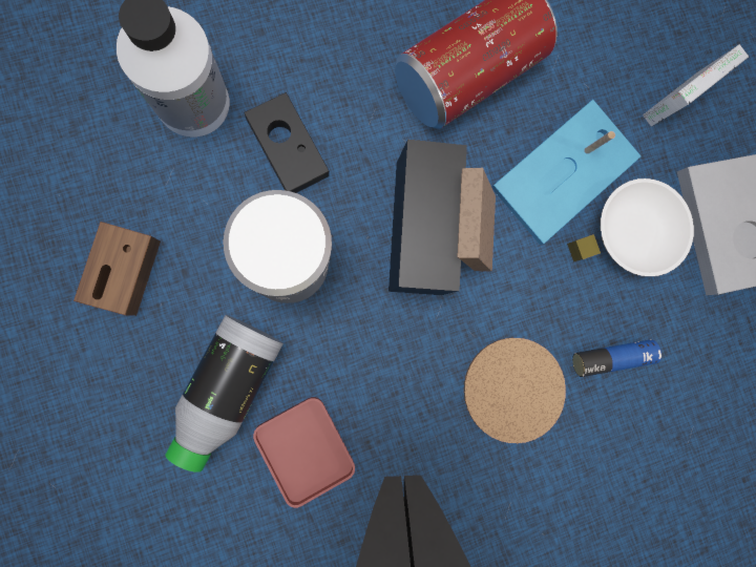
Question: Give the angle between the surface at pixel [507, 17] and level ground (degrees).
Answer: 6 degrees

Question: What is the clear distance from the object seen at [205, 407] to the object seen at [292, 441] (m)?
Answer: 0.014 m

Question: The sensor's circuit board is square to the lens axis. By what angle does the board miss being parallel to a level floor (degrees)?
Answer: 8 degrees

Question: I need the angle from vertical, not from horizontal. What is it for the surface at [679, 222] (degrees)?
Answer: 32 degrees

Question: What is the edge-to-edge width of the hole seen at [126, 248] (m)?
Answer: 0.006 m

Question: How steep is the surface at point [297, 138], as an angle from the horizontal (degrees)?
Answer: 0 degrees

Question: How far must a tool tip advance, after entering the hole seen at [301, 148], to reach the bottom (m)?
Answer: 0.005 m

